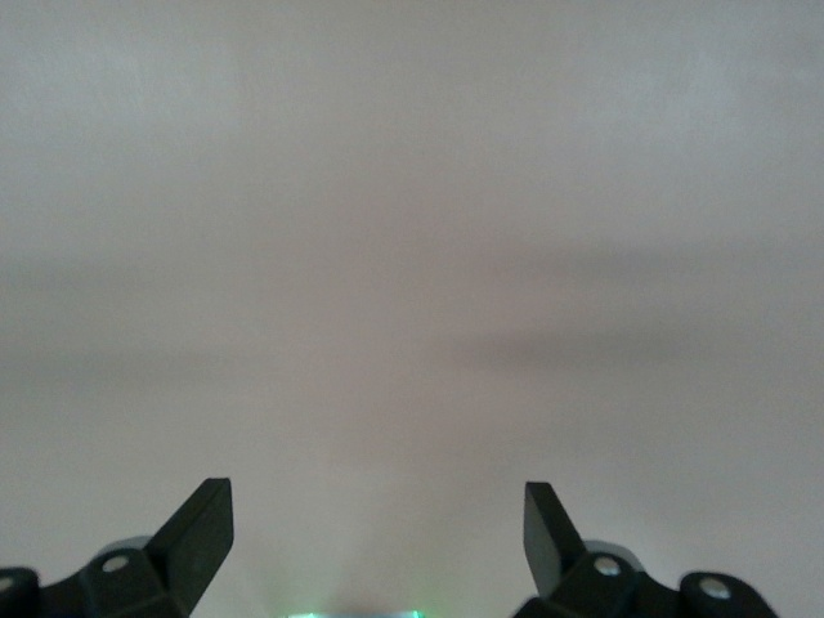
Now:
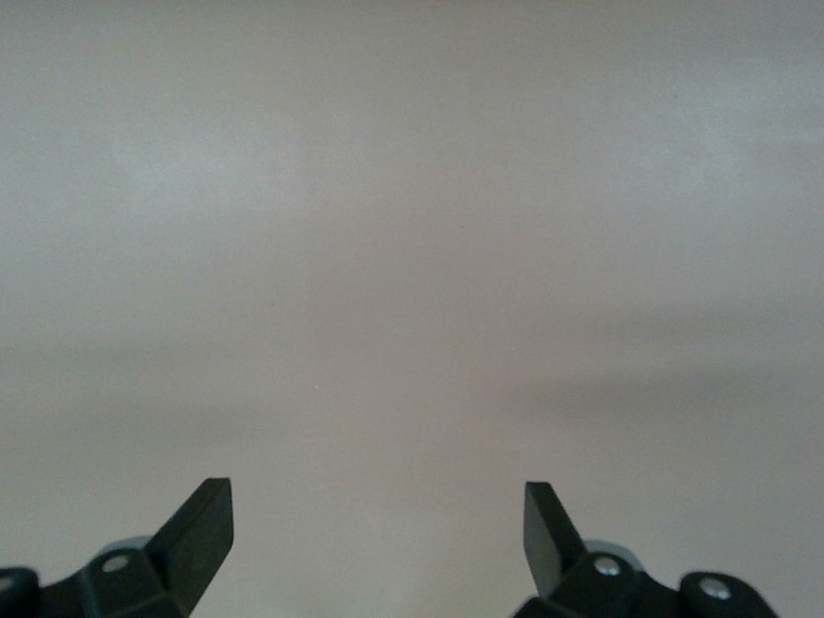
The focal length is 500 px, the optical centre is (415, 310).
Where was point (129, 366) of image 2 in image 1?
[33, 304]
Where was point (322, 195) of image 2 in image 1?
[262, 109]
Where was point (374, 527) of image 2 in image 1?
[320, 477]
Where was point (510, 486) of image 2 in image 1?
[464, 435]
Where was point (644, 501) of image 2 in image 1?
[596, 450]
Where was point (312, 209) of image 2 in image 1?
[249, 125]
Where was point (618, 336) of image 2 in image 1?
[585, 284]
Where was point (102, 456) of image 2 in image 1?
[7, 405]
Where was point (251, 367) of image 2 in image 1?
[181, 308]
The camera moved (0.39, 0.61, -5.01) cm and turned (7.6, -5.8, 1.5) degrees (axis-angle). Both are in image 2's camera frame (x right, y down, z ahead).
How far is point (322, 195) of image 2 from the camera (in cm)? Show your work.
Same point in image 1: (262, 109)
Lens distortion: small
Without the rotation = (262, 109) rotated by (-7.6, 5.8, -1.5) degrees = (317, 190)
Parallax in x = 317 - 322 = -5 px, too small to triangulate
Depth ≈ 51.7 cm
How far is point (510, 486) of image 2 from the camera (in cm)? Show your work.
Same point in image 1: (464, 435)
Lens distortion: small
Without the rotation = (464, 435) rotated by (-7.6, 5.8, -1.5) degrees = (524, 509)
Parallax in y = 509 - 486 = 23 px
Pixels from centre = 509 - 310 = 199 px
Depth = (focal length · move down - pixels from centre · move ahead) / parallax = (500 · 0.61 - 199 · (-5.01)) / 23 = (305 - (-996.99)) / 23 = 1301.99 / 23 = 56.6 cm
